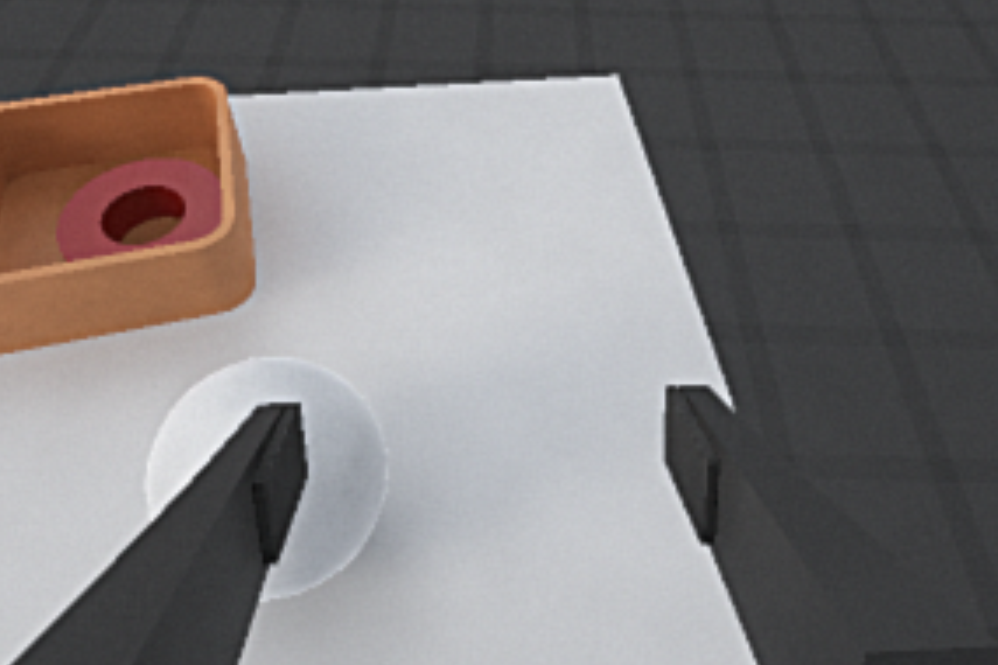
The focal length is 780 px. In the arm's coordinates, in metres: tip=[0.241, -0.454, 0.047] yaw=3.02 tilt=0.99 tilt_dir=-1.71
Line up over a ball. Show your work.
Ball: at (330, 442)
Where the gripper would land if lowered vertically: (479, 604)
Error right in the image ≈ -0.039 m
Error up in the image ≈ 0.024 m
Image right, in the arm's axes = (cos(yaw), sin(yaw)) = (cos(3.02), sin(3.02)) = (-0.993, 0.121)
Image up, in the arm's axes = (-sin(yaw), cos(yaw)) = (-0.121, -0.993)
Move = error right × image right + error up × image up = -0.039 × (-0.993, 0.121) + 0.024 × (-0.121, -0.993) = (0.036, -0.029) m
New position = tip + move = (0.241, -0.454) + (0.036, -0.029) = (0.277, -0.483) m
Length of the move = √(0.036² + (-0.029)²) = 0.046 m
Lined up to begin with (within 0.02 m)? 0.046 ≥ 0.02, so no
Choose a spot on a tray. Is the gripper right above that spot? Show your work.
Tray: at (26, 194)
Where the gripper would land if lowered vertically: (479, 604)
Error right in the image ≈ -0.192 m
Error up in the image ≈ 0.174 m
Image right, in the arm's axes = (cos(yaw), sin(yaw)) = (cos(3.02), sin(3.02)) = (-0.993, 0.121)
Image up, in the arm's axes = (-sin(yaw), cos(yaw)) = (-0.121, -0.993)
Move = error right × image right + error up × image up = -0.192 × (-0.993, 0.121) + 0.174 × (-0.121, -0.993) = (0.170, -0.196) m
New position = tip + move = (0.241, -0.454) + (0.170, -0.196) = (0.411, -0.650) m
Length of the move = √(0.170² + (-0.196)²) = 0.259 m
Lined up (within 0.02 m)? 0.259 ≥ 0.02, so no
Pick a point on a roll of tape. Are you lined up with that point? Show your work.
Roll of tape: at (138, 204)
Where the gripper would land if lowered vertically: (479, 604)
Error right in the image ≈ -0.136 m
Error up in the image ≈ 0.157 m
Image right, in the arm's axes = (cos(yaw), sin(yaw)) = (cos(3.02), sin(3.02)) = (-0.993, 0.121)
Image up, in the arm's axes = (-sin(yaw), cos(yaw)) = (-0.121, -0.993)
Move = error right × image right + error up × image up = -0.136 × (-0.993, 0.121) + 0.157 × (-0.121, -0.993) = (0.116, -0.172) m
New position = tip + move = (0.241, -0.454) + (0.116, -0.172) = (0.357, -0.626) m
Length of the move = √(0.116² + (-0.172)²) = 0.207 m
Lined up (within 0.02 m)? 0.207 ≥ 0.02, so no
